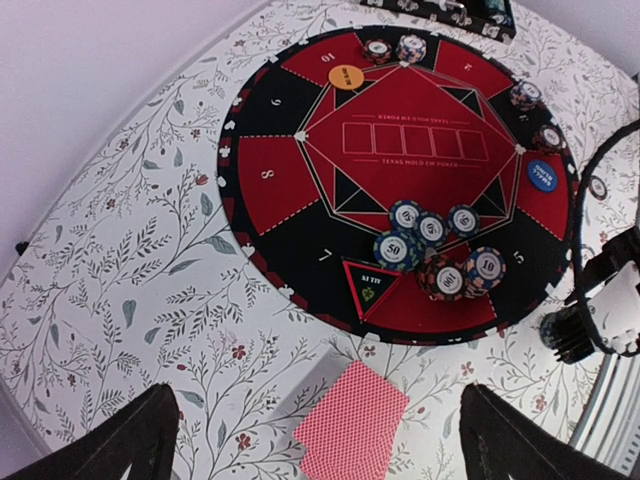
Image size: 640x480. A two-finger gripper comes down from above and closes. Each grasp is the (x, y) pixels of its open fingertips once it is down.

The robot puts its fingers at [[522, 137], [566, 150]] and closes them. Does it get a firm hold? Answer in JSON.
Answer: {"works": true}

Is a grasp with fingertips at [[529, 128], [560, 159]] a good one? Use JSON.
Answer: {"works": true}

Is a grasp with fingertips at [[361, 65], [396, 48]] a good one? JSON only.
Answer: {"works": false, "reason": "blocked"}

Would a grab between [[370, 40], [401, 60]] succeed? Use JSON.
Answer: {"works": false, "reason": "slips"}

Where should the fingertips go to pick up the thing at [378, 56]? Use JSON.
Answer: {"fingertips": [[360, 47], [390, 65]]}

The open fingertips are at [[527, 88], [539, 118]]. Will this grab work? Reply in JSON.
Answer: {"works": true}

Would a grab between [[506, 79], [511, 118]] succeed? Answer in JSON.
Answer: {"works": false, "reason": "slips"}

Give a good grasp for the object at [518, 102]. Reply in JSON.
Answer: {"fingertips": [[505, 87], [539, 112]]}

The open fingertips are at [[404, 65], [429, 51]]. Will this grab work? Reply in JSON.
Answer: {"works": true}

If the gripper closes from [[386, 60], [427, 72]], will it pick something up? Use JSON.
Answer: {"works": false, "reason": "misses"}

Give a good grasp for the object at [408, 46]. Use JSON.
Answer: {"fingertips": [[390, 48], [430, 59]]}

